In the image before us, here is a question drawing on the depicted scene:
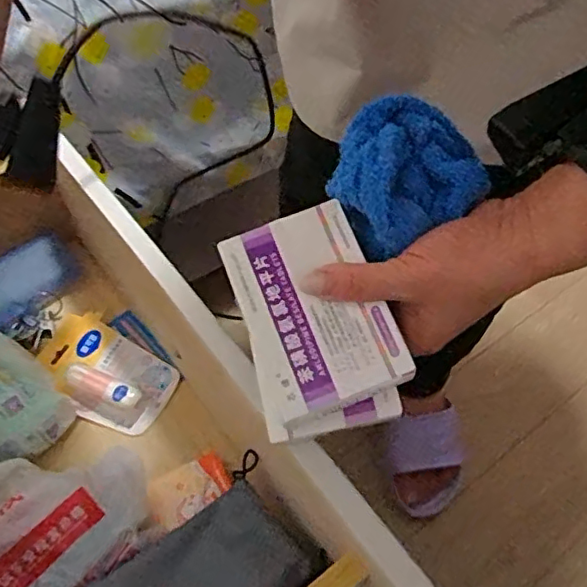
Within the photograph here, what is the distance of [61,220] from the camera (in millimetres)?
557

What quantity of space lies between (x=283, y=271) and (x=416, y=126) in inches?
4.18

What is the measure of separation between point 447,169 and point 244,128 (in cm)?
43.7

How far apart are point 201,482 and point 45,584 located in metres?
0.12

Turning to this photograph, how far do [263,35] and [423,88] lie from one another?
26.2 centimetres

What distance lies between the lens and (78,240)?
567 mm

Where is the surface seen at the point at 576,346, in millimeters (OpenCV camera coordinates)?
(435, 82, 867)

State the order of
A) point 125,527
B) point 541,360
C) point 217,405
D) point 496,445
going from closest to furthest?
point 125,527 → point 217,405 → point 496,445 → point 541,360

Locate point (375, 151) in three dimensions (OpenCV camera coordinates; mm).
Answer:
(43, -73, 299)

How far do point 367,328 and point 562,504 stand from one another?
58.2 cm

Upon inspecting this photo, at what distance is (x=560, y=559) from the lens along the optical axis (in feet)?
2.25

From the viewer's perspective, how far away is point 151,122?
0.62 m

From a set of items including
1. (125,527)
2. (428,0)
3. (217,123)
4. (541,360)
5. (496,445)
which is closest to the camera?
(125,527)

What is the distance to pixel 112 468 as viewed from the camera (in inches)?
14.81

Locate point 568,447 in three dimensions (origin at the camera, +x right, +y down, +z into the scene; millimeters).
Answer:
(374, 210, 764)

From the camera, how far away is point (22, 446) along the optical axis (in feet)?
1.35

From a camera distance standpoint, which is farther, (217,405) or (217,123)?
(217,123)

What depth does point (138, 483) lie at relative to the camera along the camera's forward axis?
37.6 cm

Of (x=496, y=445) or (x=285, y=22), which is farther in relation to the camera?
(x=496, y=445)

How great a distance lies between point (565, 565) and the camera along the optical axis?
26.91 inches

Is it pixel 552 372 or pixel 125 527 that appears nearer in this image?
pixel 125 527

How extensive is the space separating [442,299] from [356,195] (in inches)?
2.71

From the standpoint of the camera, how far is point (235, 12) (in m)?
0.60
